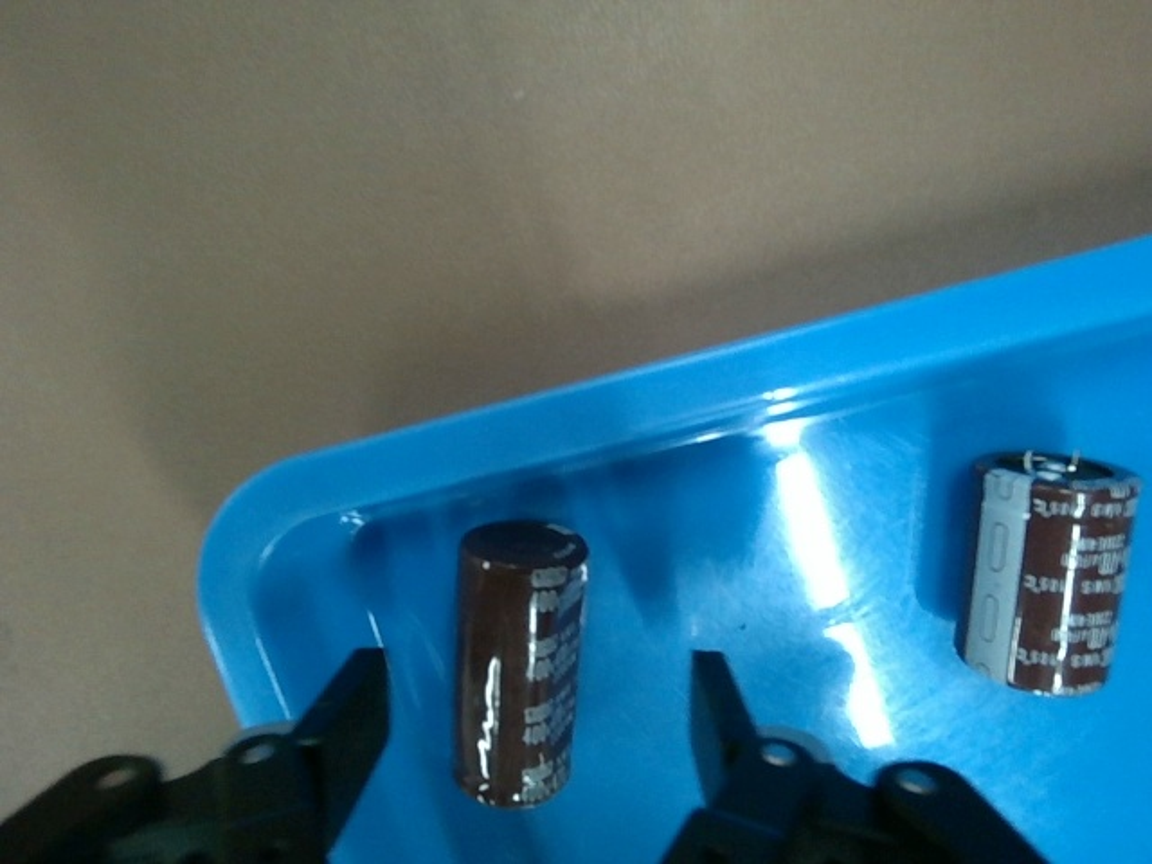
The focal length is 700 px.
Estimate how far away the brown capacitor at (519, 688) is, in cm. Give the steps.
Actual span ≈ 6.6 cm
Edge pixels: (517, 807), (524, 521)
Apparent span = √((524 − 517)² + (807 − 521)²) = 286 px
Depth = focal length × actual span / apparent span = 700 × 6.6 / 286 = 16.2 cm
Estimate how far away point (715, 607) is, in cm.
17.6
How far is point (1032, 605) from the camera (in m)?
0.143
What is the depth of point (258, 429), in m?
0.178
